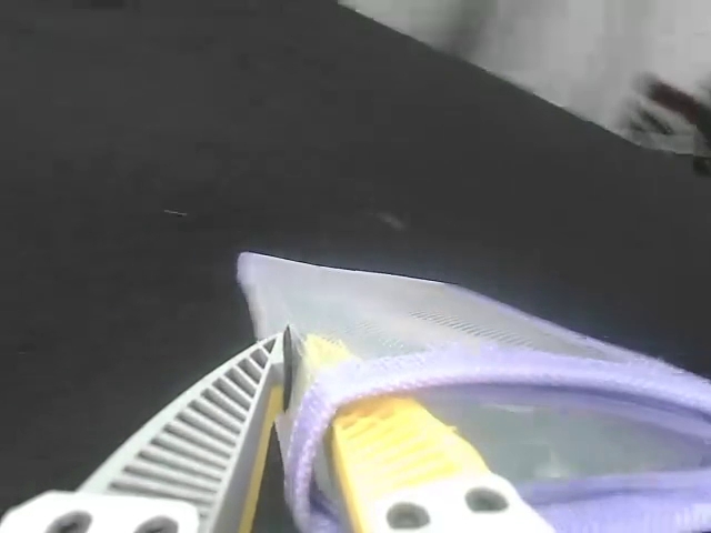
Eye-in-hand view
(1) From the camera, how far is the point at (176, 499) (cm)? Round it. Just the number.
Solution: 7
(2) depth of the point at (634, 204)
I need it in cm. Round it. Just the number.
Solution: 38
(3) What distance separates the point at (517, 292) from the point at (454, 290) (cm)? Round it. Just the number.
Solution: 5
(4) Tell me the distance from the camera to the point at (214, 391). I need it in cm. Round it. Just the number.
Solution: 10
